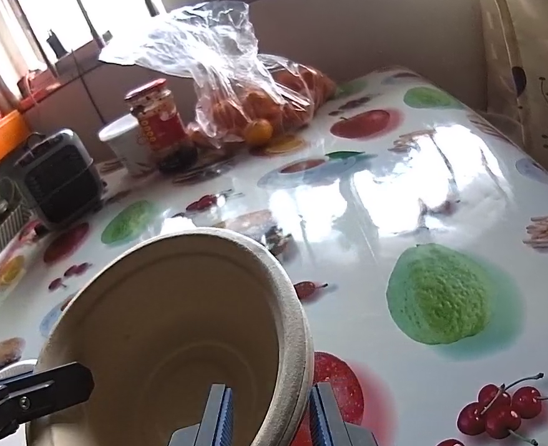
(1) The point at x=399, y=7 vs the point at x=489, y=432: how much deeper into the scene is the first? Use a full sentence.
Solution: Relative to the point at x=489, y=432, the point at x=399, y=7 is further back by 0.478 meters.
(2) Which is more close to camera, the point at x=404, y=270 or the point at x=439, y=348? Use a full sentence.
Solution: Of the point at x=404, y=270 and the point at x=439, y=348, the shallower in depth is the point at x=439, y=348.
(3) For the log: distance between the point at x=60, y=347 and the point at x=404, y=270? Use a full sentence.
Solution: The point at x=60, y=347 and the point at x=404, y=270 are 0.223 meters apart.
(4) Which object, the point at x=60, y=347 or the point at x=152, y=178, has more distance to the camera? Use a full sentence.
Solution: Of the two, the point at x=60, y=347 and the point at x=152, y=178, the farther is the point at x=152, y=178.
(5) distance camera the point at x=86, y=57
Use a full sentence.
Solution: The point at x=86, y=57 appears at a camera distance of 0.727 meters.
